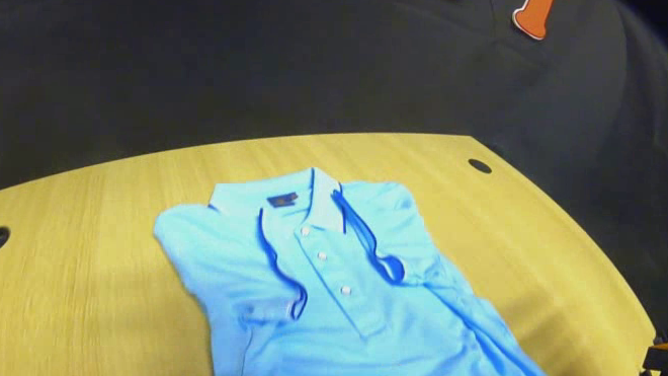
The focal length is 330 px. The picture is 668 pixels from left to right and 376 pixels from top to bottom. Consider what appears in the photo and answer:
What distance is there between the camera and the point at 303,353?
8.75 inches

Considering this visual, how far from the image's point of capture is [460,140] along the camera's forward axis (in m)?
0.731

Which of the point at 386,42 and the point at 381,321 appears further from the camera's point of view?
the point at 386,42

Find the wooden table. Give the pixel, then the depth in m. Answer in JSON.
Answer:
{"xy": [51, 328], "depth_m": 0.175}

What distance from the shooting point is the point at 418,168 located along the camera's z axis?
0.549 metres

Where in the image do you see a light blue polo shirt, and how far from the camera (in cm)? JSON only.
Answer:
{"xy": [363, 337], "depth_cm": 24.7}

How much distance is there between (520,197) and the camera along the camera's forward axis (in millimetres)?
577

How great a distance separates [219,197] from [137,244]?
0.120 m

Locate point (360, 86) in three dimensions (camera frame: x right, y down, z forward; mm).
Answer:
(52, -194, 522)

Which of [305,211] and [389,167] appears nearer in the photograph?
[305,211]

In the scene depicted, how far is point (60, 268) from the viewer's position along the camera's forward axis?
238mm

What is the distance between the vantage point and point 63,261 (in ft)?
0.804

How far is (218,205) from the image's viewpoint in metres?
0.362

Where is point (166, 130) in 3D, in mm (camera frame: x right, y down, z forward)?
(-232, -107, 420)

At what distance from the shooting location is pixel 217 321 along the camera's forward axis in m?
0.228

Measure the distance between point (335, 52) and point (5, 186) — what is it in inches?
21.98

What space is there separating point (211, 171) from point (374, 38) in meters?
0.340

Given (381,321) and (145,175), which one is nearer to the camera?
(381,321)

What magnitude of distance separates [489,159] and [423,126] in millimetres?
179
